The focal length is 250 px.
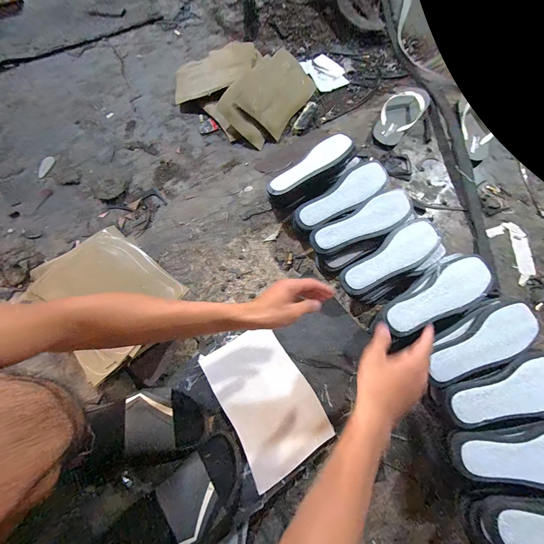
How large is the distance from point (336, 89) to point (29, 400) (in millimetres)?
1076

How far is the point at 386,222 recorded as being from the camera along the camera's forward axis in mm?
570

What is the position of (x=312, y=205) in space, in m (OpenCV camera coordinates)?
(0.094, -0.155, 0.588)

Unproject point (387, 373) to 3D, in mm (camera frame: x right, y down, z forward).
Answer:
(152, 133, 333)

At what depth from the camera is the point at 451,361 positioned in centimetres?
44.4

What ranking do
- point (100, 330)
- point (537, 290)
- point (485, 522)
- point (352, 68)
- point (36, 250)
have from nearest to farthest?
1. point (100, 330)
2. point (485, 522)
3. point (537, 290)
4. point (36, 250)
5. point (352, 68)

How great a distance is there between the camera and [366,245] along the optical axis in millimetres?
568

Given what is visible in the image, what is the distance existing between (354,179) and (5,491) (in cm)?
65.6

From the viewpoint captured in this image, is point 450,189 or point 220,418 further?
point 450,189

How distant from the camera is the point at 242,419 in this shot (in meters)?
0.499

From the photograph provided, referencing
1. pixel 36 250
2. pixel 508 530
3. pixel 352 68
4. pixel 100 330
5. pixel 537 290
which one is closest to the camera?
pixel 100 330

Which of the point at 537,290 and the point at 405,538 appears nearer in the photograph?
the point at 405,538

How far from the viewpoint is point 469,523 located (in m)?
0.425

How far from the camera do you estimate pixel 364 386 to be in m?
0.336

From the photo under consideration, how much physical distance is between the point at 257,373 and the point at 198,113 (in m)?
0.809

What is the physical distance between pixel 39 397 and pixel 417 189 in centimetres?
79.6

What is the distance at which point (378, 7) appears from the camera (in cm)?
95.6

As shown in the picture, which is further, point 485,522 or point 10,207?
point 10,207

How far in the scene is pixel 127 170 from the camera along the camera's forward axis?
2.484 ft

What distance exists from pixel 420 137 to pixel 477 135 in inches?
5.80

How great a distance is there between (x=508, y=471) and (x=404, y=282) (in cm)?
33.5

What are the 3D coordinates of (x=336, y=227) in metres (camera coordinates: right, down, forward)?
(0.147, -0.100, 0.573)

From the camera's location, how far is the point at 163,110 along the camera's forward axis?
0.826m
